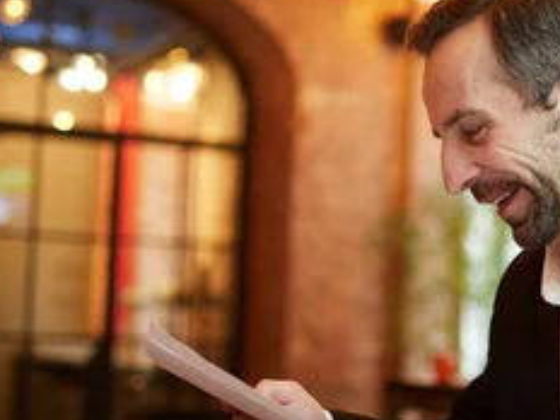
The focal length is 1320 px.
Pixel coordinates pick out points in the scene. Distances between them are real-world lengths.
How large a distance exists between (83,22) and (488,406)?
6677 millimetres

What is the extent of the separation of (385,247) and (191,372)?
21.5 ft

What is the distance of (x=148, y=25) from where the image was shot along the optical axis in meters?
8.60

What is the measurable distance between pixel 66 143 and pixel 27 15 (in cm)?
83

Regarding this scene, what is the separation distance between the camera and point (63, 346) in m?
8.37

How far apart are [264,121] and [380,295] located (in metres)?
1.38

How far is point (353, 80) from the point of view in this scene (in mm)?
8303

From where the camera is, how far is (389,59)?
840 cm

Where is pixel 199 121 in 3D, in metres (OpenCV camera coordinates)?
(-0.53, -0.58, 8.69)

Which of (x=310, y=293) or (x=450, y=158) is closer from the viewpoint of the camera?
(x=450, y=158)

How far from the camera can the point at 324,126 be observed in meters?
8.20

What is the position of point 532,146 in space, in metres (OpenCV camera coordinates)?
(0.37, -0.09, 1.90)

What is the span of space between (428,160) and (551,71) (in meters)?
6.43

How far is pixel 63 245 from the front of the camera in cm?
839

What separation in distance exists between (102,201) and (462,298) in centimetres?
242

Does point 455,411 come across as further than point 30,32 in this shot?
No

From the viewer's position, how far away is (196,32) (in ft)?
28.5

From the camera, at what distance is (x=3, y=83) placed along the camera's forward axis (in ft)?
27.0

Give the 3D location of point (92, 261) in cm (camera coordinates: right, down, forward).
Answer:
(-117, 33, 844)

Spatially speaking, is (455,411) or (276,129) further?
(276,129)

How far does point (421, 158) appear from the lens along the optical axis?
27.2 ft
